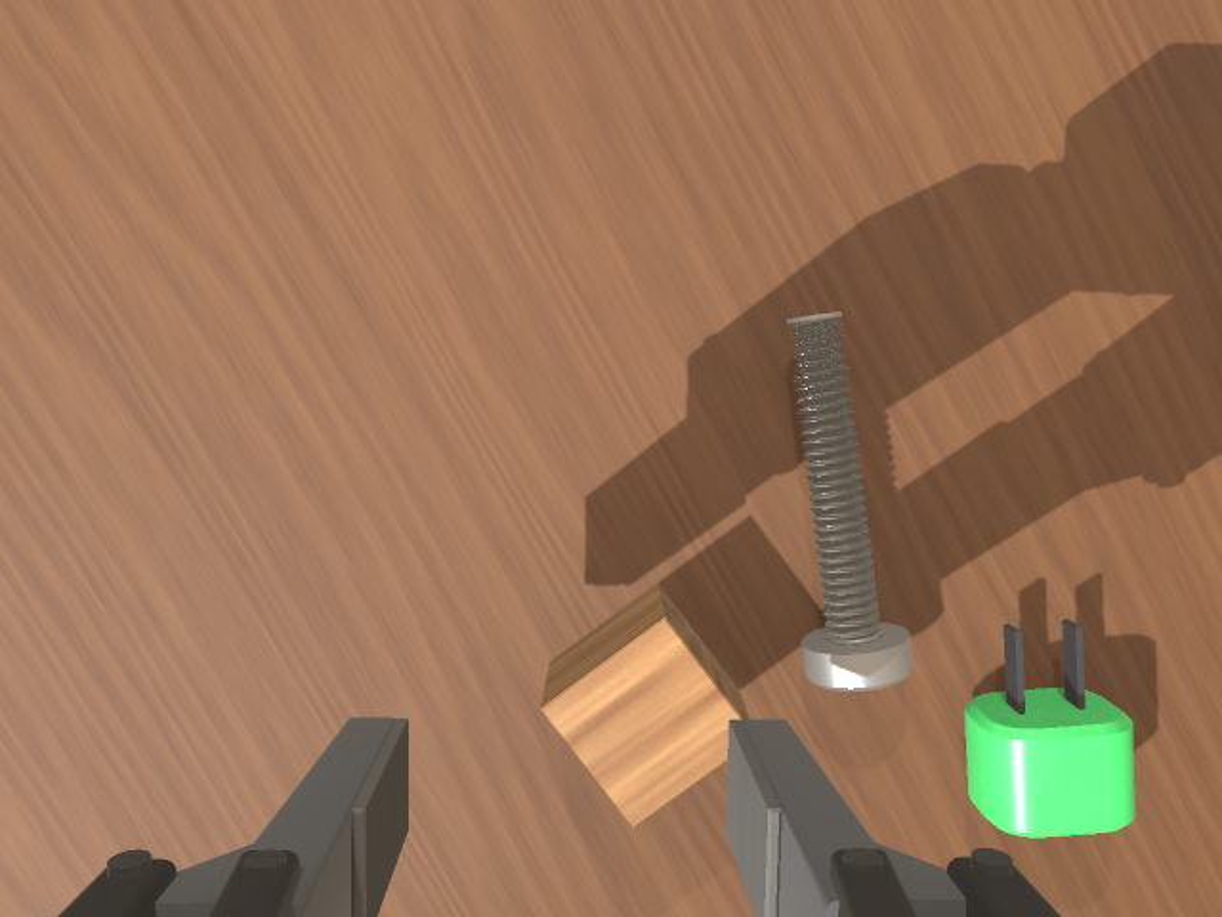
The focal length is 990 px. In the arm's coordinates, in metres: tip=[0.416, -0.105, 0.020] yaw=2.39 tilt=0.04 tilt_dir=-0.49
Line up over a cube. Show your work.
Cube: at (644, 705)
Going straight down, the gripper lands at: (574, 719)
Error right in the image ≈ 0.014 m
Error up in the image ≈ 0.002 m
Image right, in the arm's axes = (cos(yaw), sin(yaw)) = (cos(2.39), sin(2.39)) = (-0.731, 0.683)
Image up, in the arm's axes = (-sin(yaw), cos(yaw)) = (-0.683, -0.731)
Move = error right · image right + error up · image up = 0.014 · (-0.731, 0.683) + 0.002 · (-0.683, -0.731) = (-0.012, 0.008) m
Goal = tip + move = (0.416, -0.105) + (-0.012, 0.008) = (0.404, -0.097) m
Distance to move = √((-0.012)² + 0.008²) = 0.014 m
Already lined up (within 0.02 m)? 0.014 < 0.02, so yes
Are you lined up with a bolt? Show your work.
Bolt: at (841, 528)
Going straight down, the gripper lands at: (574, 719)
Error right in the image ≈ 0.055 m
Error up in the image ≈ 0.036 m
Image right, in the arm's axes = (cos(yaw), sin(yaw)) = (cos(2.39), sin(2.39)) = (-0.731, 0.683)
Image up, in the arm's axes = (-sin(yaw), cos(yaw)) = (-0.683, -0.731)
Move = error right · image right + error up · image up = 0.055 · (-0.731, 0.683) + 0.036 · (-0.683, -0.731) = (-0.065, 0.011) m
Goal = tip + move = (0.416, -0.105) + (-0.065, 0.011) = (0.351, -0.094) m
Distance to move = √((-0.065)² + 0.011²) = 0.066 m
Lined up (within 0.02 m)? 0.066 ≥ 0.02, so no
